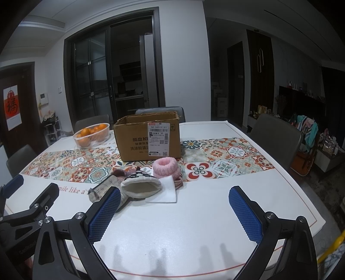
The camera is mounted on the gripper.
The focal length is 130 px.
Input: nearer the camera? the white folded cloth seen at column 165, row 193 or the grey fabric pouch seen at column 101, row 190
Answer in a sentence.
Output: Between the white folded cloth seen at column 165, row 193 and the grey fabric pouch seen at column 101, row 190, the one more in the foreground is the grey fabric pouch.
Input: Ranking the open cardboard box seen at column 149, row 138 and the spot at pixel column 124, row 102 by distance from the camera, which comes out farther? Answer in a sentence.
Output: Of the open cardboard box seen at column 149, row 138 and the spot at pixel column 124, row 102, the one with the larger depth is the spot at pixel column 124, row 102.
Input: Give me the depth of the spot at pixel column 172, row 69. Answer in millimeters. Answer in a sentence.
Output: Measured from the camera, the spot at pixel column 172, row 69 is 1426 mm away.
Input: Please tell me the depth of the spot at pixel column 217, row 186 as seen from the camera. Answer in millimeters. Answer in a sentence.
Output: Looking through the camera, the spot at pixel column 217, row 186 is about 351 mm away.
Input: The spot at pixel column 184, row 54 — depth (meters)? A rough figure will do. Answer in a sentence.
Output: The spot at pixel column 184, row 54 lies at roughly 1.33 m from the camera.
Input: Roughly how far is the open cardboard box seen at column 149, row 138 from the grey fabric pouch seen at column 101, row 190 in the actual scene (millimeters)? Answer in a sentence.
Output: The direct distance between the open cardboard box seen at column 149, row 138 and the grey fabric pouch seen at column 101, row 190 works out to 240 mm.
